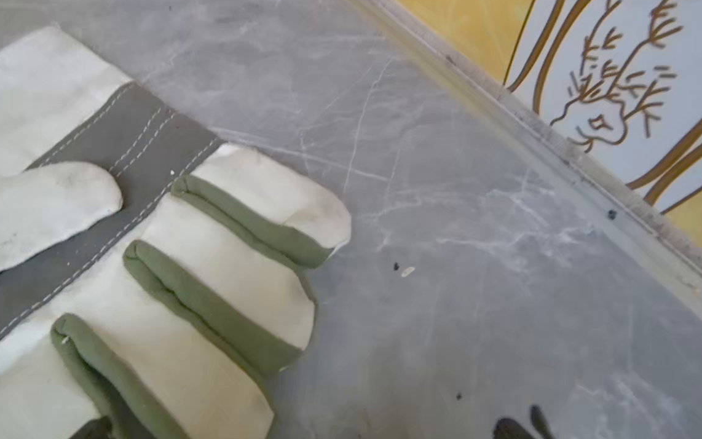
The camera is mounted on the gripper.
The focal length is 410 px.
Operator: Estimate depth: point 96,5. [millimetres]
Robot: The depth is 270 mm.
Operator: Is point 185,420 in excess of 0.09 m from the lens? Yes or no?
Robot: Yes
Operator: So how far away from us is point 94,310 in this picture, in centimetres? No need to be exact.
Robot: Roughly 15 cm from the viewpoint.
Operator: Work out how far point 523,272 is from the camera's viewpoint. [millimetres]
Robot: Roughly 188 mm.
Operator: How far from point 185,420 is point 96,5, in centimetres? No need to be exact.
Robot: It's about 28 cm.
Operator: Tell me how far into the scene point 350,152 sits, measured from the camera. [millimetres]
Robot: Close to 213 mm.
